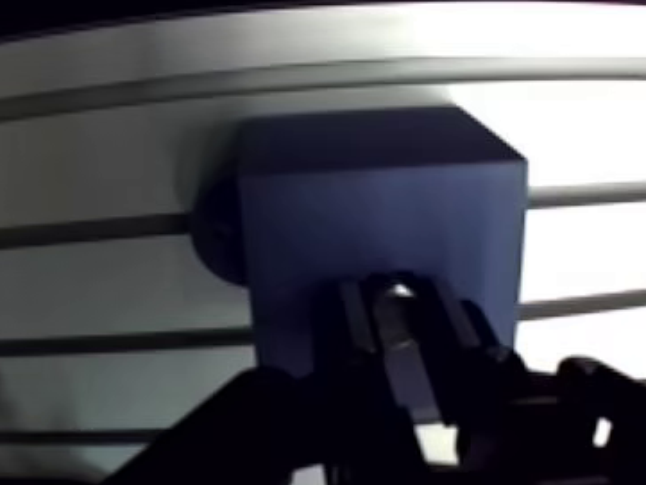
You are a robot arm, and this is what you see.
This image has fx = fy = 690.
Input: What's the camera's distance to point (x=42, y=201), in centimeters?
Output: Around 23.9cm
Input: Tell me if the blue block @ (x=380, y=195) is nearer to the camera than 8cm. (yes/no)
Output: No
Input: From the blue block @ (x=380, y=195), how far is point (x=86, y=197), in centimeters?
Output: Around 12.0cm
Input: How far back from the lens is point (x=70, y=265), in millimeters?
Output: Around 251mm
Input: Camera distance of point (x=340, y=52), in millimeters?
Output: Around 225mm
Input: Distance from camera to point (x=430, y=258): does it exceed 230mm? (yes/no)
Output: No
